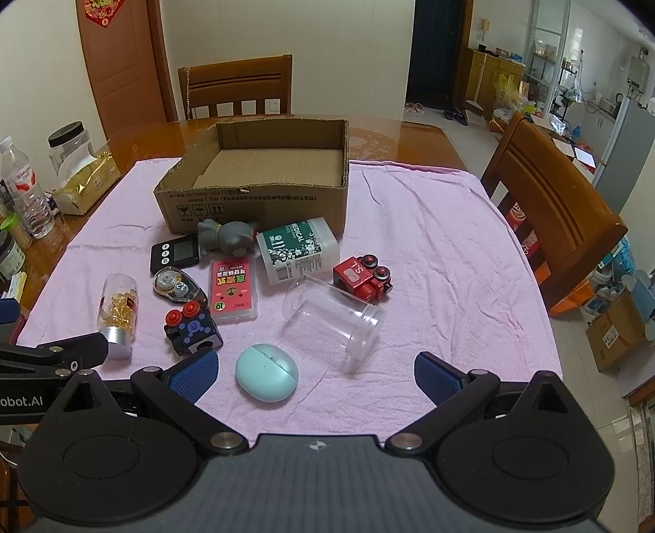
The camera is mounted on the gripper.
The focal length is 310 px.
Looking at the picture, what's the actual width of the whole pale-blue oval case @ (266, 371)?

Maybe 6.0 cm.

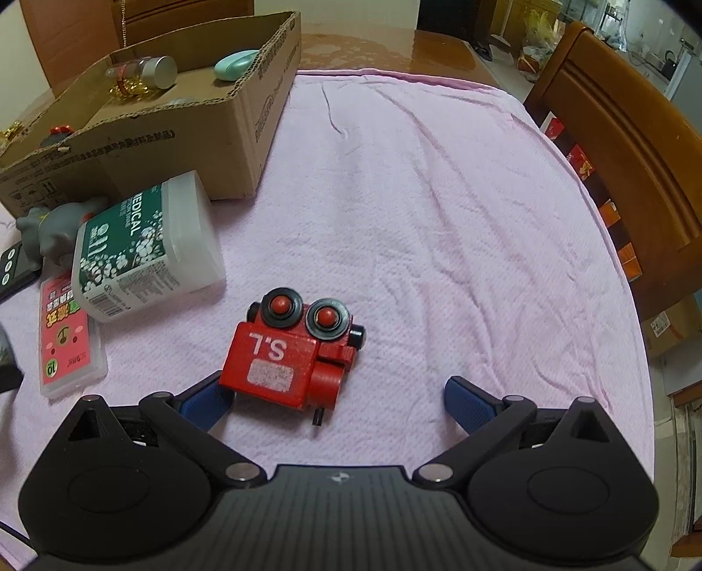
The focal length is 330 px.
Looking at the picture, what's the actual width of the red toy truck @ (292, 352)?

Maybe 5.1 cm.

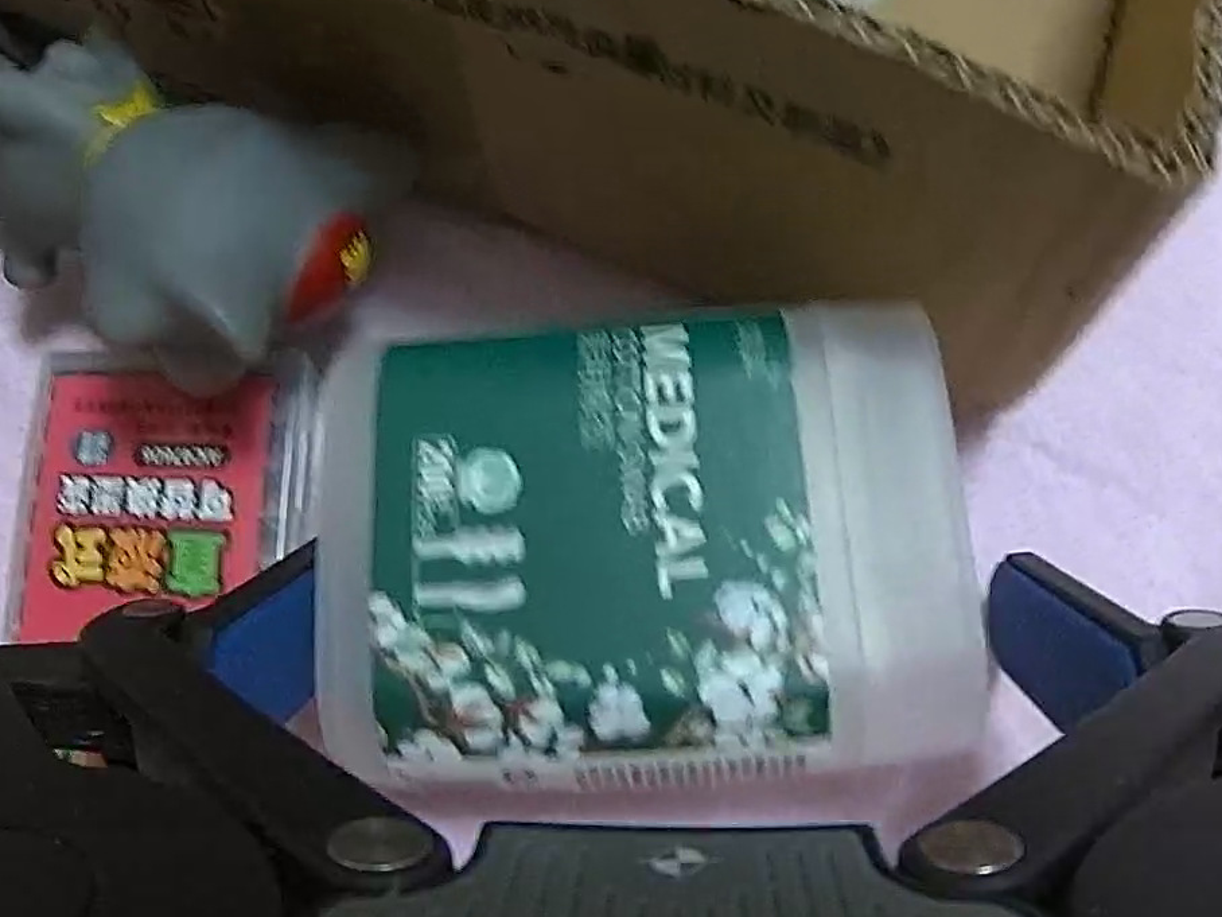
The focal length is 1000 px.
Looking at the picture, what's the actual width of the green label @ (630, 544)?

Maybe 5.4 cm.

